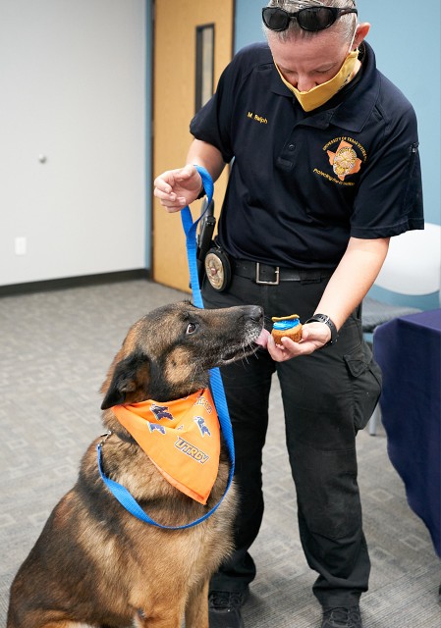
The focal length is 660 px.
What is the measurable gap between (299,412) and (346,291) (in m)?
0.40

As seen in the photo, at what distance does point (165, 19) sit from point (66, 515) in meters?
4.92

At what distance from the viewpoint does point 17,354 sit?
4.34 m

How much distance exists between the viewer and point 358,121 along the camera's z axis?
1624 millimetres

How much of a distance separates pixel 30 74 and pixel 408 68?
3.09m

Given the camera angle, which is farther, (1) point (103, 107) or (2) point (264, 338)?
(1) point (103, 107)

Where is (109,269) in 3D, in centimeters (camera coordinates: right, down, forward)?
(-105, -42, 622)

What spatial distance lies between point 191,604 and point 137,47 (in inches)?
203

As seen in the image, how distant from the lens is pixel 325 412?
1834 millimetres

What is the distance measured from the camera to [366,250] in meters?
1.68

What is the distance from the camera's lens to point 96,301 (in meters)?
5.60

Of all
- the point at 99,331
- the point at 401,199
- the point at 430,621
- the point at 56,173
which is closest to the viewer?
the point at 401,199

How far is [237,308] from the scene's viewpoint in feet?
5.58

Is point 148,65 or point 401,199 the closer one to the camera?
point 401,199

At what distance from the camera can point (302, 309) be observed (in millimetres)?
1818

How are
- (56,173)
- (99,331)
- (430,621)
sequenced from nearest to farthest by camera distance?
(430,621) → (99,331) → (56,173)

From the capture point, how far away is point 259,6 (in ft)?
15.4

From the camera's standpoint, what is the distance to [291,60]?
1.51 meters

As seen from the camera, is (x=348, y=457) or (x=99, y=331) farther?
(x=99, y=331)

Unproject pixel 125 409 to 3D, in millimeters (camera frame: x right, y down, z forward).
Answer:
(-228, 229, 1570)

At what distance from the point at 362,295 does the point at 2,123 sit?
4475 mm

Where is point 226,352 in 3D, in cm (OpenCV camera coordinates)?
(1, 10, 167)

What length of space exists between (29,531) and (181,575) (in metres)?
1.10
